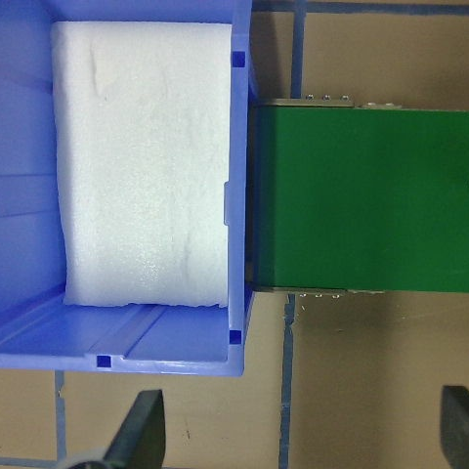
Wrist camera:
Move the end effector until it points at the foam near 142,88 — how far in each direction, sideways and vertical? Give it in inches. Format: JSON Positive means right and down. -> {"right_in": -4.7, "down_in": -6.4}
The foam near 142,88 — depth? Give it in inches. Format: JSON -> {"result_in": 15.8}
